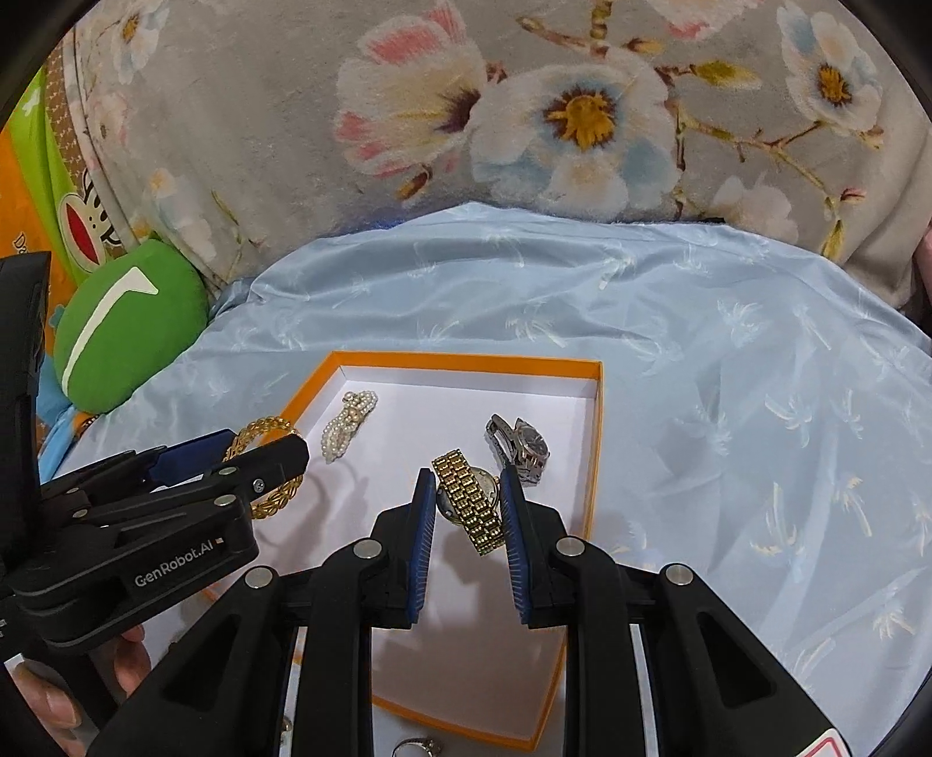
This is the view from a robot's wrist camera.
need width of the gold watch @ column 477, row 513 0.012 m
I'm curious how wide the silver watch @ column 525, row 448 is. 0.027 m
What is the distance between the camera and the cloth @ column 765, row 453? 0.158 m
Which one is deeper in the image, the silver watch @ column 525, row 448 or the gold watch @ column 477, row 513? the silver watch
